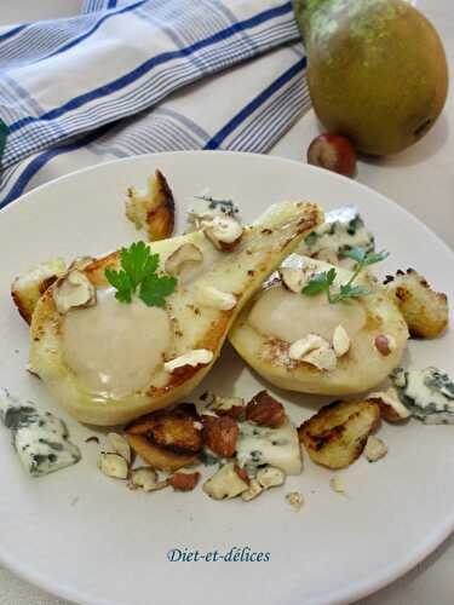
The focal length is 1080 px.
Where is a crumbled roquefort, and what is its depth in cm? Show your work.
Location: (338, 237)
Endpoints: (300, 253), (363, 225)
Span in pixels = √((363 − 300)² + (253 − 225)²) = 69 px
Physical span ≈ 2.6 cm
Distance from the camera = focal length × physical span ÷ span in pixels = 1080 × 2.6 ÷ 69 = 40.7 cm
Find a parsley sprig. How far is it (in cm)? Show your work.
Location: (348, 287)
Endpoints: (308, 295), (388, 252)
Span in pixels = √((388 − 308)² + (295 − 252)²) = 91 px
Physical span ≈ 3.1 cm
Distance from the camera = focal length × physical span ÷ span in pixels = 1080 × 3.1 ÷ 91 = 36.8 cm
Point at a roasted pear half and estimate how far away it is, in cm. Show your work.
Location: (156, 338)
Endpoints: (47, 386), (321, 212)
Span in pixels = √((321 − 47)² + (386 − 212)²) = 325 px
Physical span ≈ 10.7 cm
Distance from the camera = focal length × physical span ÷ span in pixels = 1080 × 10.7 ÷ 325 = 35.6 cm
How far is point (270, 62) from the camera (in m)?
0.512
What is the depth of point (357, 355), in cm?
35.8
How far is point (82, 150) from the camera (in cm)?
47.5
